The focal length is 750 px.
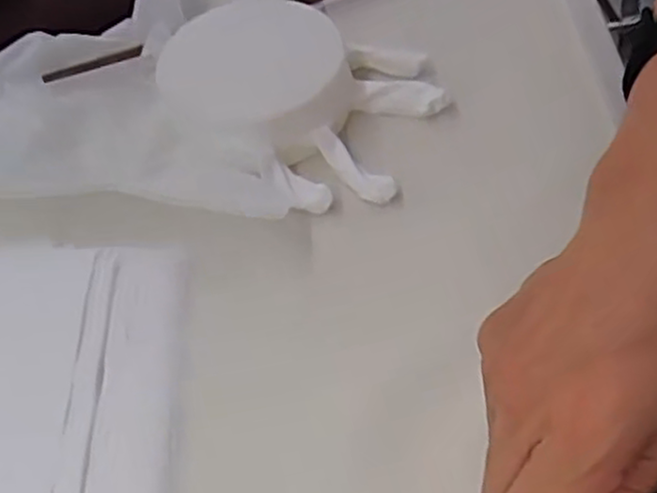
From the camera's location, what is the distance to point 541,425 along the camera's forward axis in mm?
211

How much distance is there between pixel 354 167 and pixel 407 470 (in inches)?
5.67

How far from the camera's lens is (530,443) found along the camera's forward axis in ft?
0.70

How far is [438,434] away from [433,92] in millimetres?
174

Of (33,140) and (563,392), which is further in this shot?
(33,140)

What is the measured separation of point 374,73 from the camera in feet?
1.31

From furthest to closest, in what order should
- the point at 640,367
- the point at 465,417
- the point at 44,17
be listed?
the point at 44,17, the point at 465,417, the point at 640,367

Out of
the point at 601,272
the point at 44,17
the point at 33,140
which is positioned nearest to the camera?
the point at 601,272

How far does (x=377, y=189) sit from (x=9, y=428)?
0.22 m

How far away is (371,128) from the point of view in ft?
1.25

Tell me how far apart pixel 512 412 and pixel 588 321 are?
0.117ft

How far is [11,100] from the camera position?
0.40 m

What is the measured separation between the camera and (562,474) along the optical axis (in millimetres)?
203

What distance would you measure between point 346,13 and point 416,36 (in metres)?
0.06

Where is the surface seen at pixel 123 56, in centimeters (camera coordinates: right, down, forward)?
(-11.0, -10.2, 41.9)

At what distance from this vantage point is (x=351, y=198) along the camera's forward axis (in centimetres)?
35.1

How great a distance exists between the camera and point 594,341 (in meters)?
0.21

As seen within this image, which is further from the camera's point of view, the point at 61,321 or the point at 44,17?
the point at 44,17

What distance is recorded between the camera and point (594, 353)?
207mm

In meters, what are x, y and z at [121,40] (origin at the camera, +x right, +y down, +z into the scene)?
(-0.110, -0.110, 0.417)

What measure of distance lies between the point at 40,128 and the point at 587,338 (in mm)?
291

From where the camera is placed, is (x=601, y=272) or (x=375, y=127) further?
(x=375, y=127)

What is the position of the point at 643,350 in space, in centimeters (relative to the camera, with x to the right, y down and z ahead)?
(8.8, 2.9, 20.2)
